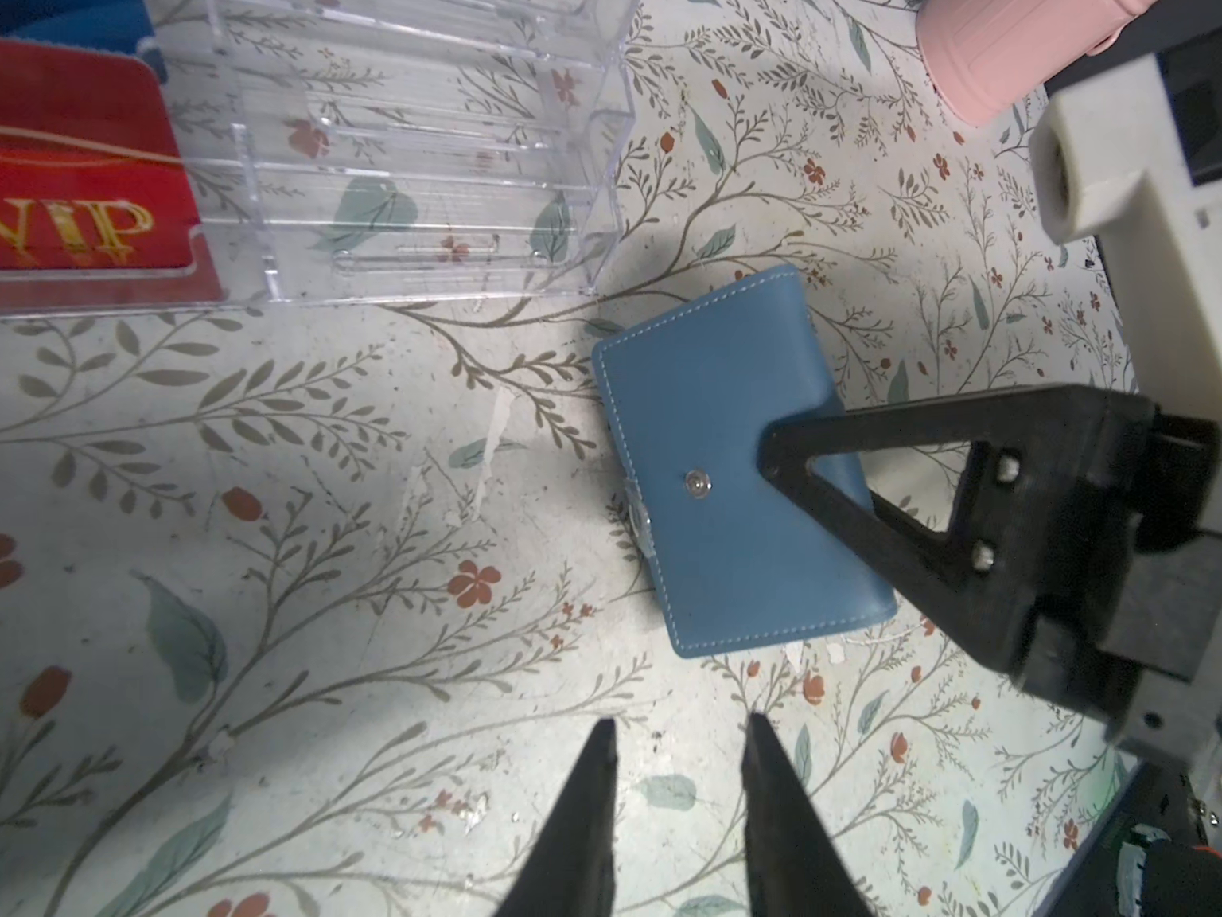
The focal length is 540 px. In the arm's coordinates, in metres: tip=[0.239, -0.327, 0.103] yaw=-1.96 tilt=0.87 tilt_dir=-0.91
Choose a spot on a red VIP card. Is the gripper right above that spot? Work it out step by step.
Red VIP card: at (49, 172)
Going straight down, the gripper lands at: (528, 683)
Error right in the image ≈ -0.115 m
Error up in the image ≈ 0.104 m
Image right, in the arm's axes = (cos(yaw), sin(yaw)) = (cos(-1.96), sin(-1.96)) = (-0.379, -0.925)
Image up, in the arm's axes = (-sin(yaw), cos(yaw)) = (0.925, -0.379)
Move = error right · image right + error up · image up = -0.115 · (-0.379, -0.925) + 0.104 · (0.925, -0.379) = (0.140, 0.067) m
Target = tip + move = (0.239, -0.327) + (0.140, 0.067) = (0.379, -0.260) m
Length of the move = √(0.140² + 0.067²) = 0.155 m
Lined up (within 0.02 m)? 0.155 ≥ 0.02, so no
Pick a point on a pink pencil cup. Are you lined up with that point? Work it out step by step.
Pink pencil cup: at (1014, 19)
Going straight down, the gripper lands at: (528, 683)
Error right in the image ≈ 0.256 m
Error up in the image ≈ 0.340 m
Image right, in the arm's axes = (cos(yaw), sin(yaw)) = (cos(-1.96), sin(-1.96)) = (-0.379, -0.925)
Image up, in the arm's axes = (-sin(yaw), cos(yaw)) = (0.925, -0.379)
Move = error right · image right + error up · image up = 0.256 · (-0.379, -0.925) + 0.340 · (0.925, -0.379) = (0.217, -0.366) m
Target = tip + move = (0.239, -0.327) + (0.217, -0.366) = (0.456, -0.693) m
Length of the move = √(0.217² + (-0.366)²) = 0.425 m
Lined up (within 0.02 m)? 0.425 ≥ 0.02, so no
